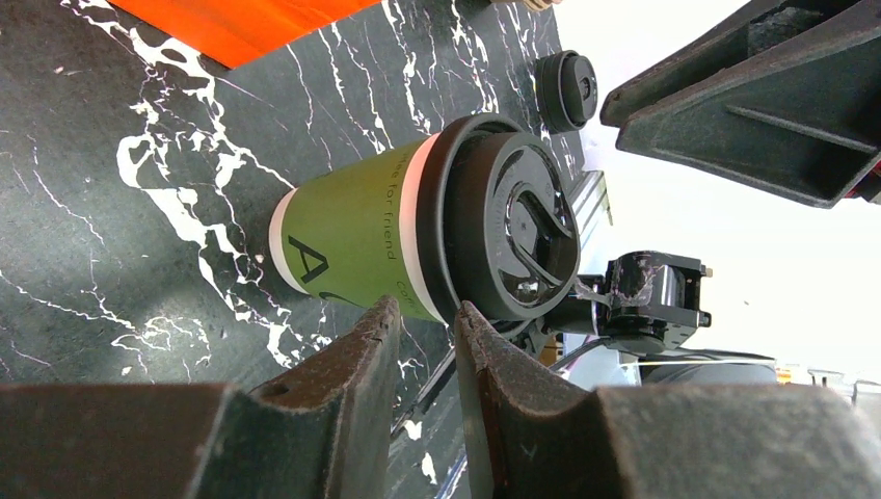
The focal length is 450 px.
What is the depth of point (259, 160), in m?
0.220
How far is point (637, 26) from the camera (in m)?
0.556
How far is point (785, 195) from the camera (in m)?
0.162
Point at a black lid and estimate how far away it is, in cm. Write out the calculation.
Location: (509, 218)
Edge pixels: (512, 133), (512, 319)
Apparent size = 319 - 133 = 186 px
True size ≈ 6.6 cm
Depth = focal length * true size / apparent size = 450 * 6.6 / 186 = 16.0 cm
